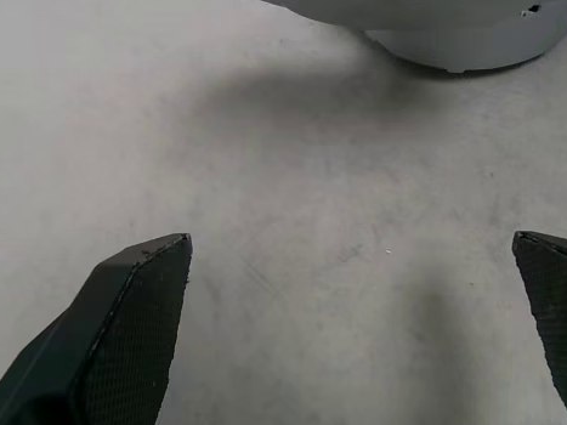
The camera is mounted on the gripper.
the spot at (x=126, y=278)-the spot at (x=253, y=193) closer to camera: the spot at (x=126, y=278)
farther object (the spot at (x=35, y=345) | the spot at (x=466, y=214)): the spot at (x=466, y=214)
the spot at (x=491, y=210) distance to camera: 11.2 centimetres
